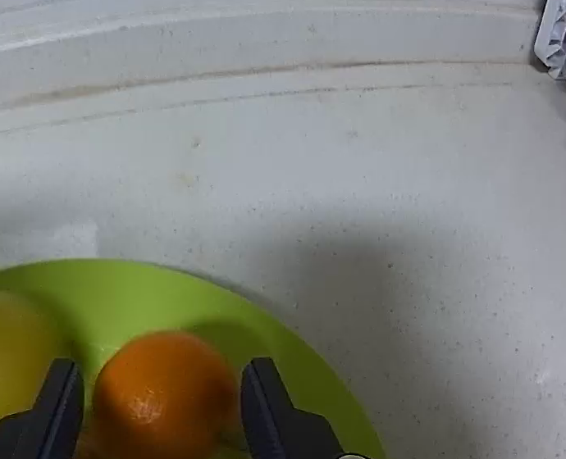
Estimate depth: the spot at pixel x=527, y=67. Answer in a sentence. Along the camera's viewing axis, the spot at pixel x=527, y=67 is 38 centimeters out.
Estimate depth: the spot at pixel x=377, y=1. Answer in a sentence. Along the camera's viewing axis, the spot at pixel x=377, y=1 is 32 centimeters out.
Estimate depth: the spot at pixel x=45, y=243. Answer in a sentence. Along the camera's viewing axis, the spot at pixel x=45, y=243 is 22 centimeters out.
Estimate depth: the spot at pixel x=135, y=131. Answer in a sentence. Along the camera's viewing axis, the spot at pixel x=135, y=131 is 28 centimeters out.
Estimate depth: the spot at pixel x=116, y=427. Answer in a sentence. Along the camera's viewing axis, the spot at pixel x=116, y=427 is 11 centimeters out.
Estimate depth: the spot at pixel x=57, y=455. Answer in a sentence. Along the camera's viewing axis, the spot at pixel x=57, y=455 is 8 centimeters out.
